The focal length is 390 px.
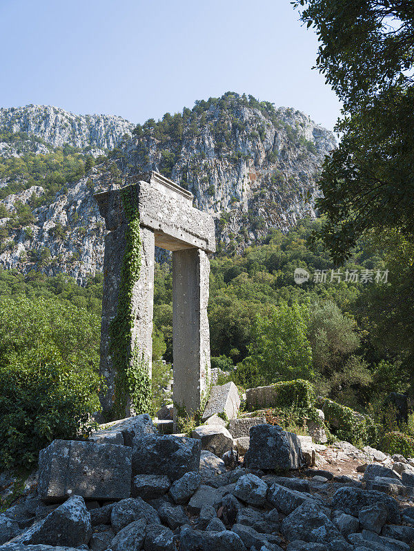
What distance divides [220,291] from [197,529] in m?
41.6

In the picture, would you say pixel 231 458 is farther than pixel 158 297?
No

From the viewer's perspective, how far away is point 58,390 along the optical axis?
18.7 feet

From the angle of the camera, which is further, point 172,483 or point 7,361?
point 7,361

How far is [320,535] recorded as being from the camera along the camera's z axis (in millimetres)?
3488

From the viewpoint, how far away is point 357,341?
22.6 m

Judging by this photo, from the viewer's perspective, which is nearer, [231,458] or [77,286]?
[231,458]

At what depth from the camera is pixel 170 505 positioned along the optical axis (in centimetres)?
415

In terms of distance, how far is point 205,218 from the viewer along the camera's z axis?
10.9 metres

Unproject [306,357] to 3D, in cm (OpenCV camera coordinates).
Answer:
(494, 405, 1914)

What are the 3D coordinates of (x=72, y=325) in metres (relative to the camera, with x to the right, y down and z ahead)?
(-4.95, 1.84, 14.25)

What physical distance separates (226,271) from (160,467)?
4967cm

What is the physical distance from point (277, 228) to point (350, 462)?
2881 inches

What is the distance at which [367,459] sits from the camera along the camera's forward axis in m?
7.96

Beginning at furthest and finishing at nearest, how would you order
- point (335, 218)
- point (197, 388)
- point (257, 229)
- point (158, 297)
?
point (257, 229) > point (158, 297) > point (197, 388) > point (335, 218)

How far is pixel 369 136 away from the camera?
661cm

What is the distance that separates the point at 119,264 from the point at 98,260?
60.2 m

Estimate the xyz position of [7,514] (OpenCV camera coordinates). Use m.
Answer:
(-2.00, 2.41, 3.88)

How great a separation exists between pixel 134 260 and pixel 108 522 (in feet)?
17.9

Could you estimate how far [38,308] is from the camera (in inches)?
527

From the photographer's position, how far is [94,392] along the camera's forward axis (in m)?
6.96

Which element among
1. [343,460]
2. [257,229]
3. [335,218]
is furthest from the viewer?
[257,229]

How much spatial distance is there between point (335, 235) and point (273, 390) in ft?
20.3
